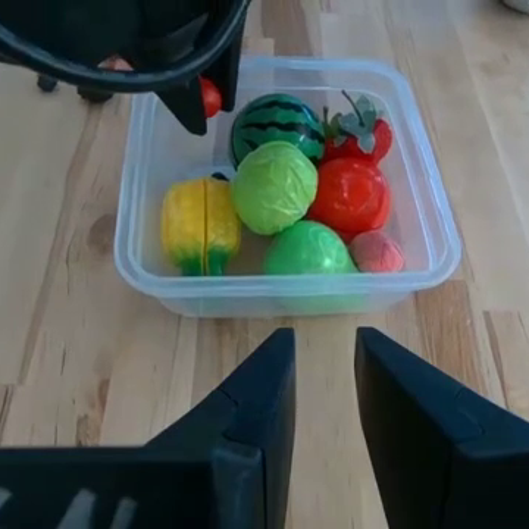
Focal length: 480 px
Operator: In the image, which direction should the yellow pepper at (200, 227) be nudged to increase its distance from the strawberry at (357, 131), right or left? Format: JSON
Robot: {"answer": "left"}
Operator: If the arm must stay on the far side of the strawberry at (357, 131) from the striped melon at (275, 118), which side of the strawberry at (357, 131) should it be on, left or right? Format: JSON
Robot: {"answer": "right"}
